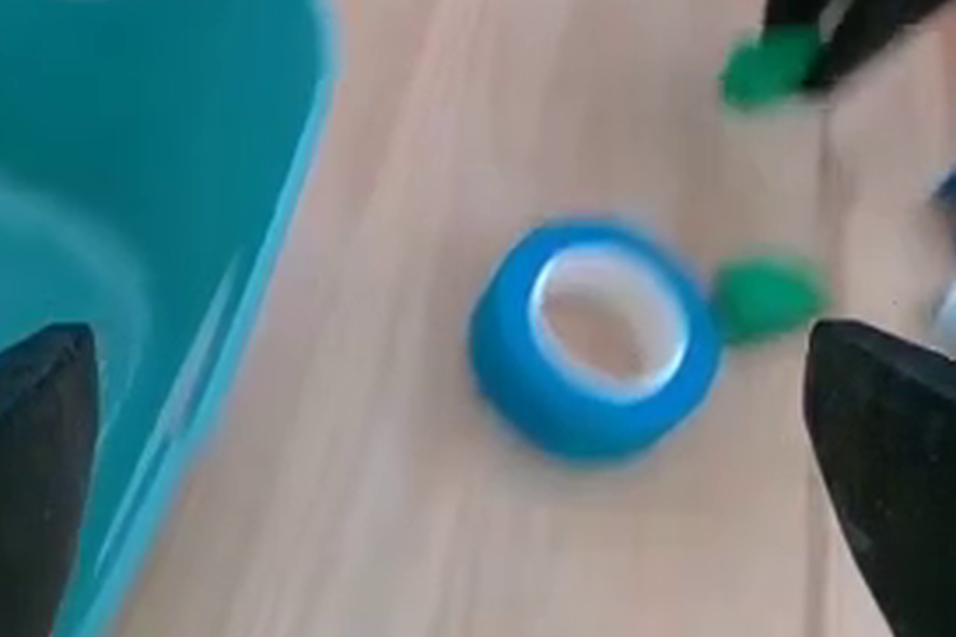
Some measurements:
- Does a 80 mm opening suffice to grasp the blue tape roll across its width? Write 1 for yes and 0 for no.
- 1
